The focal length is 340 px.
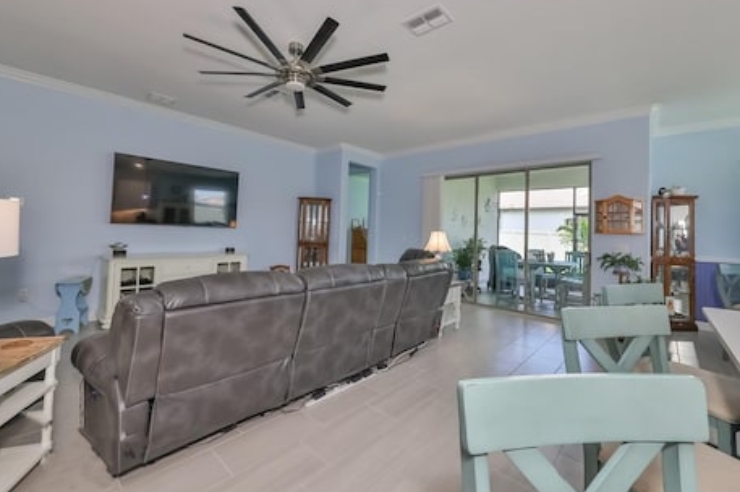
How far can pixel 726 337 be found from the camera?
4.80ft

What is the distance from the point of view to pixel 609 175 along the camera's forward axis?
4106mm

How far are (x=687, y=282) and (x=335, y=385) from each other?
4.41 m

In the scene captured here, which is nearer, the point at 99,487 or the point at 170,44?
the point at 99,487

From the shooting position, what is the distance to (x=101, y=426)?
1.69 meters

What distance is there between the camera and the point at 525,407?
2.06 ft

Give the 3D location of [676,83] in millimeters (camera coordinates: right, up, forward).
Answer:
(3023, 1618, 3206)

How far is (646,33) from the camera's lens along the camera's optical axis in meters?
2.43

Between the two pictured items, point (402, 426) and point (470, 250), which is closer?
point (402, 426)

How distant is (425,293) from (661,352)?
169 cm

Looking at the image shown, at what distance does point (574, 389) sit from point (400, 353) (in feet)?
8.61

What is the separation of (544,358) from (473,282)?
2525 mm

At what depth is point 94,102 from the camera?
12.9ft

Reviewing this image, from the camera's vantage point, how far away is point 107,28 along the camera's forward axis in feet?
8.67

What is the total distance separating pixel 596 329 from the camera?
1.31 metres

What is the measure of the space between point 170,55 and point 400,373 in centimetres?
343

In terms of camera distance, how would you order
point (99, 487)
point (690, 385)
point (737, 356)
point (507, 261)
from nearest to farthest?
point (690, 385)
point (737, 356)
point (99, 487)
point (507, 261)

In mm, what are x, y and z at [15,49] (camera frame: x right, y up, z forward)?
(-3137, 1763, 3001)

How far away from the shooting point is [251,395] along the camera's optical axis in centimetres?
197

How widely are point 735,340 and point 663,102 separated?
11.5 ft

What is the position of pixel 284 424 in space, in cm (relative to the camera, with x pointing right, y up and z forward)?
(-49, -103, 212)

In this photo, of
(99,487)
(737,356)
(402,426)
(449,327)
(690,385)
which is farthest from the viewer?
(449,327)
